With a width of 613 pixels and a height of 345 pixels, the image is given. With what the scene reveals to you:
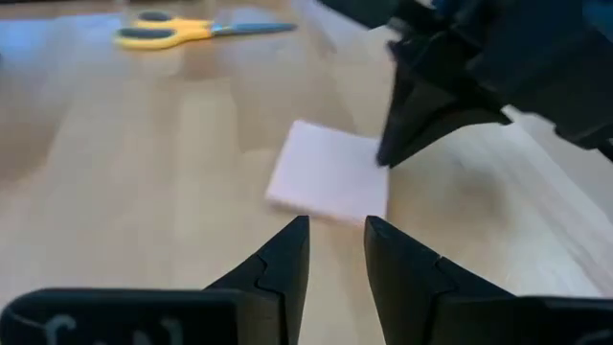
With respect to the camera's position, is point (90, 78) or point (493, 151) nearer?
point (493, 151)

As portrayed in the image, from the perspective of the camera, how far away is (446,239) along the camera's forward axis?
0.627 ft

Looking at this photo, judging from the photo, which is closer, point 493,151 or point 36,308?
point 36,308

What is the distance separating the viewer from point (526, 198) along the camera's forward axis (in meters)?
0.211

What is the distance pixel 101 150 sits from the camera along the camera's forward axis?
0.758ft

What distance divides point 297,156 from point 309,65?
123 mm

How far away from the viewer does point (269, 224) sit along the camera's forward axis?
196mm

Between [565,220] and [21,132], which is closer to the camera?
[565,220]

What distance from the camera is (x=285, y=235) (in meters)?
0.086

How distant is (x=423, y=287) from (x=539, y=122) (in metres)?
0.273

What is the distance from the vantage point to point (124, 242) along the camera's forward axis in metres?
0.186

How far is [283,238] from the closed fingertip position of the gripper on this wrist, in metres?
0.031

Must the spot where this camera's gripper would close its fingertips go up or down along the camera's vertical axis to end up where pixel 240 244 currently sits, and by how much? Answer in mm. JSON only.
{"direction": "down", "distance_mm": 22}

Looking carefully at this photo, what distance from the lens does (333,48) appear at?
0.327 metres

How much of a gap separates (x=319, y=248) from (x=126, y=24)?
34.4cm

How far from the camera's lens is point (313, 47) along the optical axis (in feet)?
1.073

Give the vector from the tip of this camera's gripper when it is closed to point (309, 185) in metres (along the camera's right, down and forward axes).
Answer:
(-0.010, -0.013, 0.103)

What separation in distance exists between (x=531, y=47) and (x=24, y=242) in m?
0.282

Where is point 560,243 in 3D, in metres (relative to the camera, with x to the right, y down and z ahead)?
(0.156, 0.042, 0.190)

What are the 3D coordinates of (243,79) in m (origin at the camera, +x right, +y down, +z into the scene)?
(-0.061, -0.091, 0.291)

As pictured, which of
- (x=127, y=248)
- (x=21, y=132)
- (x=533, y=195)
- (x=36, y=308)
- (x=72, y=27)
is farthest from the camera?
(x=72, y=27)

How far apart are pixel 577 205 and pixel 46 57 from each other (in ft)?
1.548

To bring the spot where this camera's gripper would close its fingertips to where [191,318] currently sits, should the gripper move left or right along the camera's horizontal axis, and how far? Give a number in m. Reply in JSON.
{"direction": "left", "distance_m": 0.024}

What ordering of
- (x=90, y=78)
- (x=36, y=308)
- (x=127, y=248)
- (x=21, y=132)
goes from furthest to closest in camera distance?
(x=90, y=78) → (x=21, y=132) → (x=127, y=248) → (x=36, y=308)

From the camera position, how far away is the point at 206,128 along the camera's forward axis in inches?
9.77

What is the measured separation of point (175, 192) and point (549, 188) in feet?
0.854

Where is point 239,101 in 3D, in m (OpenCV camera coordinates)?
(-0.060, -0.065, 0.270)
